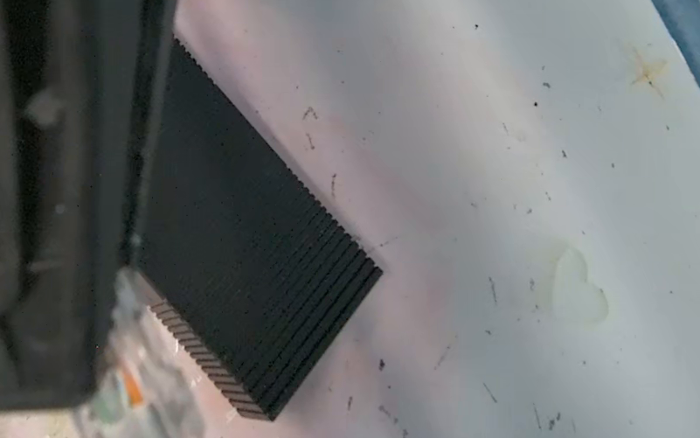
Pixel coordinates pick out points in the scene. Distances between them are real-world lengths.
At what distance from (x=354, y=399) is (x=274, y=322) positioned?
0.190ft

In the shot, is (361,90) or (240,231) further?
(361,90)

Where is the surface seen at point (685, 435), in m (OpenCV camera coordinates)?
(0.147, 0.091, 0.334)

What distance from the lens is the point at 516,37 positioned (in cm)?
33.7

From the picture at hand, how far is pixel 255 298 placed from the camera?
20.2cm

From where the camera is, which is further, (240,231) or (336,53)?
(336,53)

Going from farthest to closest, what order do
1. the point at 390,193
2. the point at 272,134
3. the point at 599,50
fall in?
1. the point at 599,50
2. the point at 390,193
3. the point at 272,134

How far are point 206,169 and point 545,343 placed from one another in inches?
7.00

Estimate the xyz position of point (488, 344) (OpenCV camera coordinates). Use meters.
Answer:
(0.054, 0.049, 0.285)

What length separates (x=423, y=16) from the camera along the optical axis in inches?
12.12

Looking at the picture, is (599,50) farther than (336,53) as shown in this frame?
Yes

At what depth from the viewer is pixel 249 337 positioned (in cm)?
19.8

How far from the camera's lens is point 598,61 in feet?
1.192

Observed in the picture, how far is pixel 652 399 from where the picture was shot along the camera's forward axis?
328 millimetres

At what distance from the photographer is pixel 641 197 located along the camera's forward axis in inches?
14.00

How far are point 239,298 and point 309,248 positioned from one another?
1.28 inches

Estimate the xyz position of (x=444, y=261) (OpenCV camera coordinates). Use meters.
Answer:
(0.037, 0.017, 0.282)

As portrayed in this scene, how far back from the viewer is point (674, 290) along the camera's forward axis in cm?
35.3

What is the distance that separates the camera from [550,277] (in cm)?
31.2

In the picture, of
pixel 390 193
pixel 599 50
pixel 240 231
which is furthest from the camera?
pixel 599 50

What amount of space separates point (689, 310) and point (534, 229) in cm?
9.7
